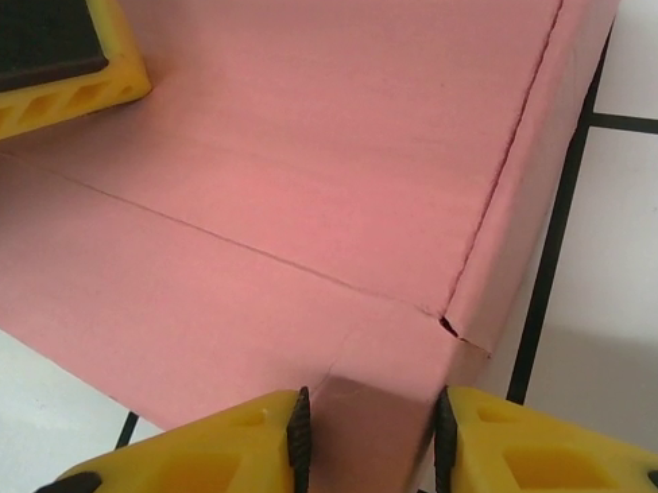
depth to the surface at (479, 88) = 4.0 inches.
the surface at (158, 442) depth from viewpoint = 2.9 inches.
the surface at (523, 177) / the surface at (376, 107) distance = 1.3 inches.
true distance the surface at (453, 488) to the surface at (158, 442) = 1.6 inches.
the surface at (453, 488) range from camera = 3.0 inches.
